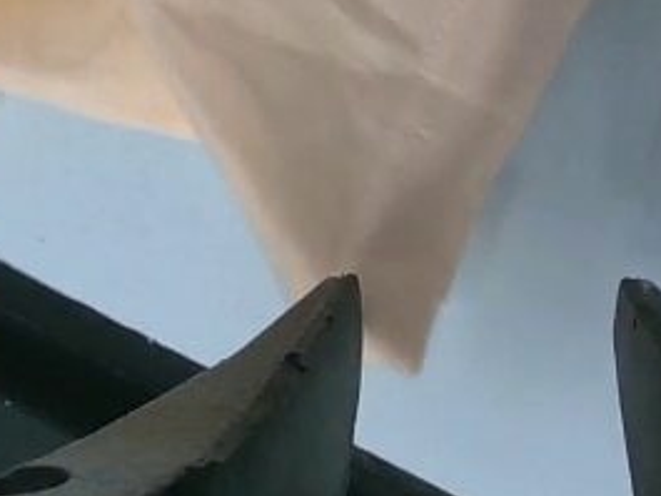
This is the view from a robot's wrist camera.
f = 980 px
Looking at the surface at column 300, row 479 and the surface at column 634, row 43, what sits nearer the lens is the surface at column 300, row 479.
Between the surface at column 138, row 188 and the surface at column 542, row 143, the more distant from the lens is the surface at column 138, row 188.
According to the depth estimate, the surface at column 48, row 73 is one hundred eighty-one millimetres from the camera.
